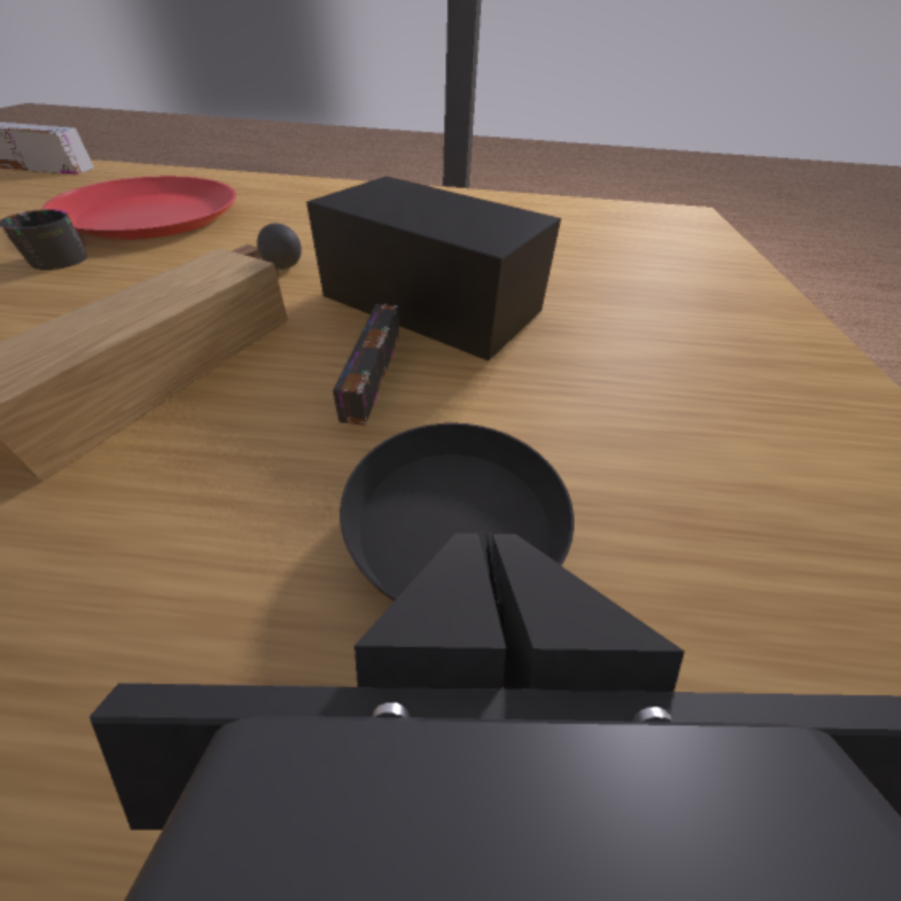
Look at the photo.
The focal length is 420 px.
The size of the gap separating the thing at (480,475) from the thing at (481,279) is 98 millimetres.
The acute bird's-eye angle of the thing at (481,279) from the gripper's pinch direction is 32 deg.
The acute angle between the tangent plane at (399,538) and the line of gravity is 90 deg.
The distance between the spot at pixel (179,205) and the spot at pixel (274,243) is 246 millimetres.
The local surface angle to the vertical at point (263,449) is 90 deg.
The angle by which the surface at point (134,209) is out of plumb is 90 deg.
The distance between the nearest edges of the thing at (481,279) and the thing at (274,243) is 53 millimetres.
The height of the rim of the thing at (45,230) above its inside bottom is 34 millimetres.
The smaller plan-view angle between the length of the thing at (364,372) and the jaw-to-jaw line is 84 deg.
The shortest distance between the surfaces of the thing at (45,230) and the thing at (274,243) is 168 millimetres.
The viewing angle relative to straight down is 44 deg.
